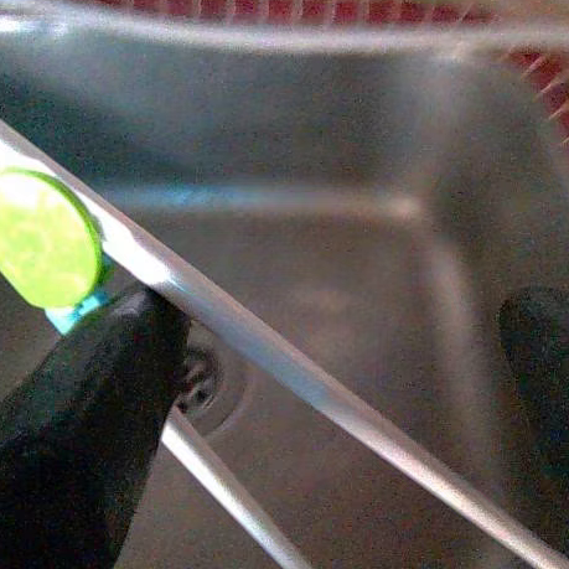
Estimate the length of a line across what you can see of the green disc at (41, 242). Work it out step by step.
Physical size ≈ 1.9 cm
Edges: (3, 275), (85, 204)
Size in pixels = √((85 - 3)² + (275 - 204)²) = 108 px
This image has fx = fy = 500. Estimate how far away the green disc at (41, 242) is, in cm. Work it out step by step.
Depth = focal length · physical size / size in pixels = 500 · 1.9 / 108 = 8.8 cm
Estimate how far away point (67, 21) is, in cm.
26.4
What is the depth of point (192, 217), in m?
0.366
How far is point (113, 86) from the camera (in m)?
0.284
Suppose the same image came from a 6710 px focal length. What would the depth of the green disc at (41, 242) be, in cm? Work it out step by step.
Depth = focal length · physical size / size in pixels = 6710 · 1.9 / 108 = 118.0 cm
